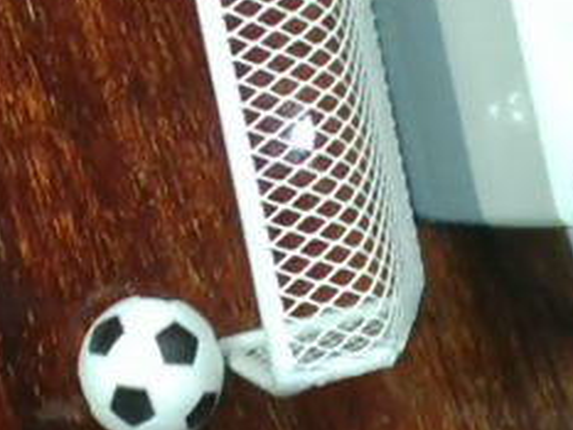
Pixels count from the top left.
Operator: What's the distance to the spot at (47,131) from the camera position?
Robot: 278 millimeters
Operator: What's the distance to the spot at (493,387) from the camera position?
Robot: 318 millimeters
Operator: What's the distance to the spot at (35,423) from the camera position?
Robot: 280 millimeters
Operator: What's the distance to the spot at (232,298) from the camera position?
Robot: 295 millimeters
